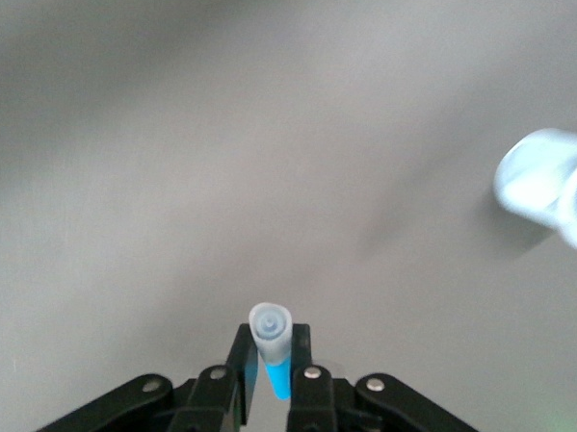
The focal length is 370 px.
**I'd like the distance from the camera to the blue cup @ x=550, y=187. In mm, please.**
320

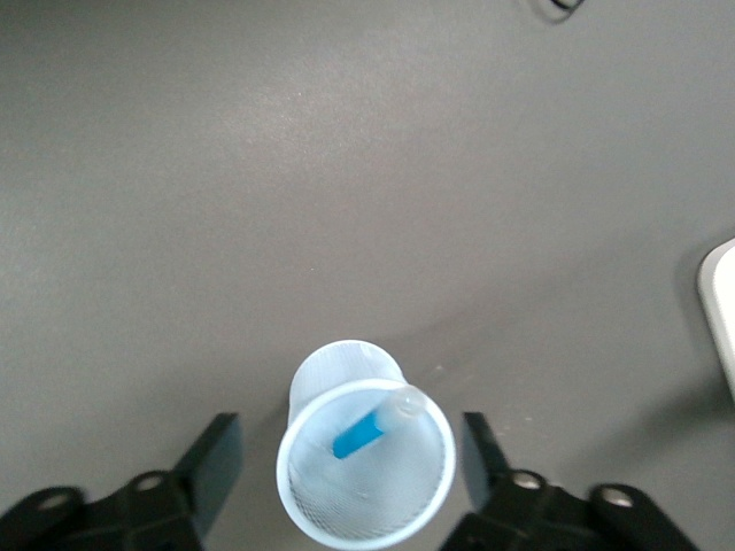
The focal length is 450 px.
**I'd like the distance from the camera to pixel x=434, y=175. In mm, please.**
315

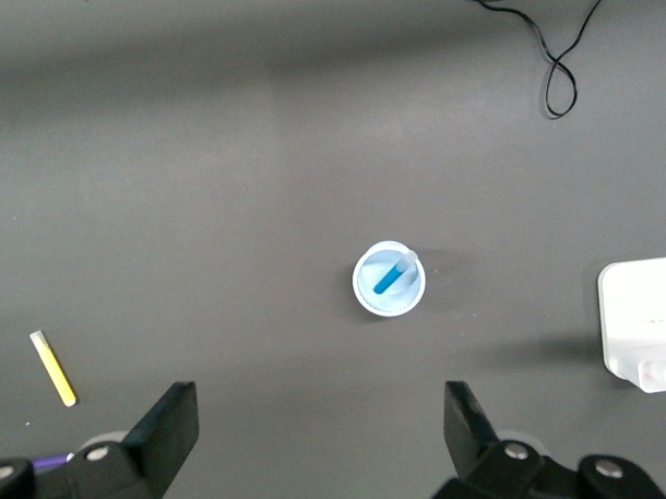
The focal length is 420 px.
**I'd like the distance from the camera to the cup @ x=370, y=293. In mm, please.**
605

